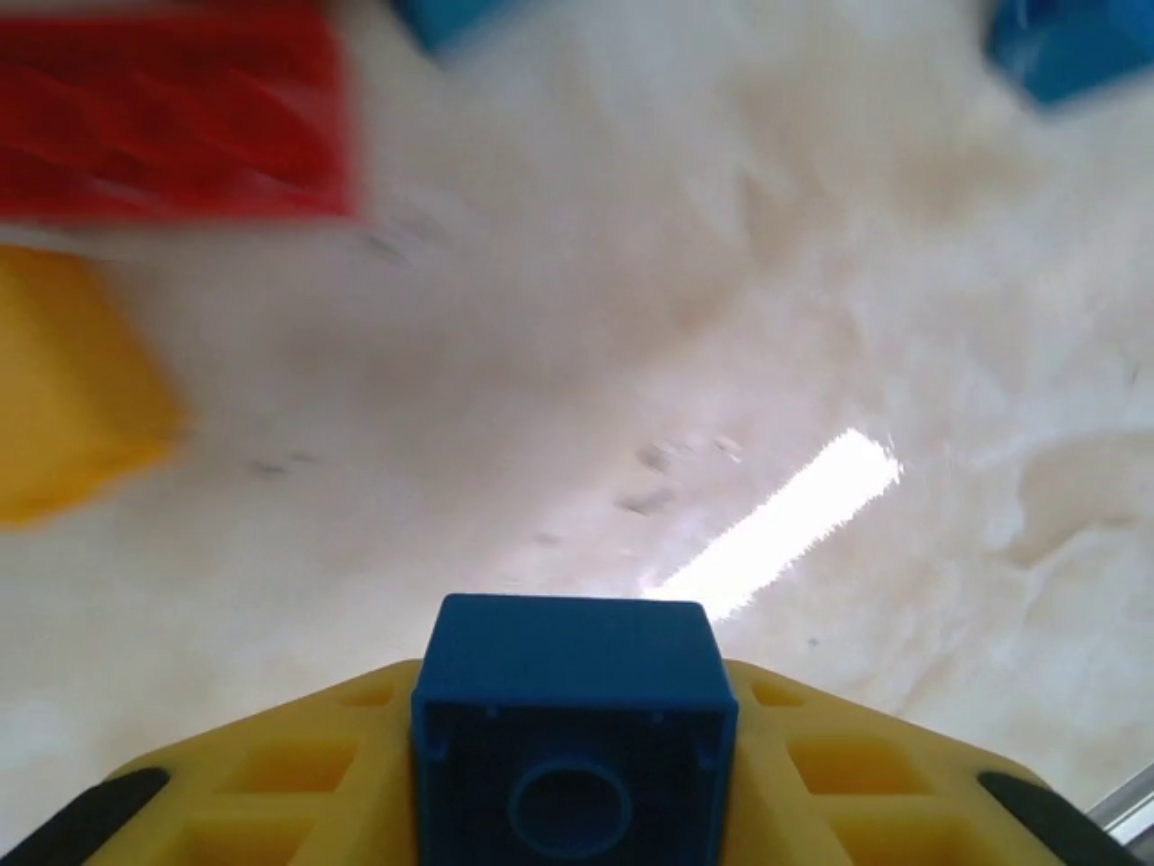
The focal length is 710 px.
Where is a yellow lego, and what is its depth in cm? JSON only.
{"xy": [64, 379], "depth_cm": 11.5}
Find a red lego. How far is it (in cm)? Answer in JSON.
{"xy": [172, 110], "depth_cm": 11.6}
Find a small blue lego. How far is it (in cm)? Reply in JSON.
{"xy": [574, 722], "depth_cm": 7.1}
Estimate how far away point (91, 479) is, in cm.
12.4
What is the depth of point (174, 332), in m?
0.144
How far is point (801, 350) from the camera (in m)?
0.154
